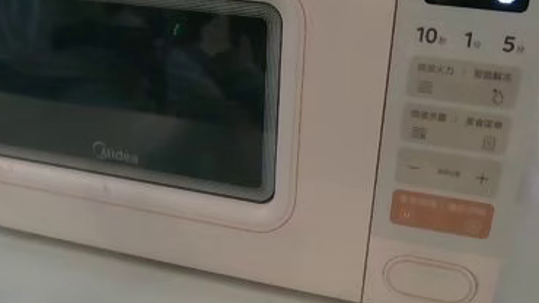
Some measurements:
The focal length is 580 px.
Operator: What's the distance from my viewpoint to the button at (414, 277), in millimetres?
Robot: It's 360 mm away.
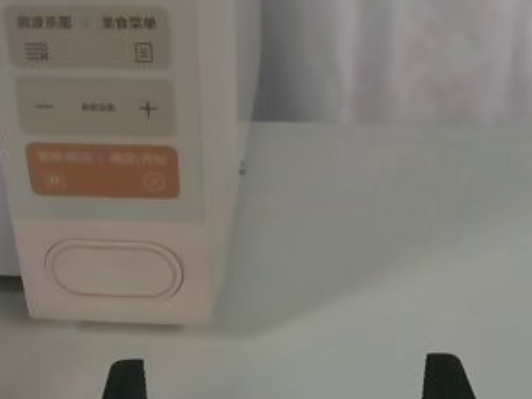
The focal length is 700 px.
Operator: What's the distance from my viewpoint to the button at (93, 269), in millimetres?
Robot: It's 292 mm away.
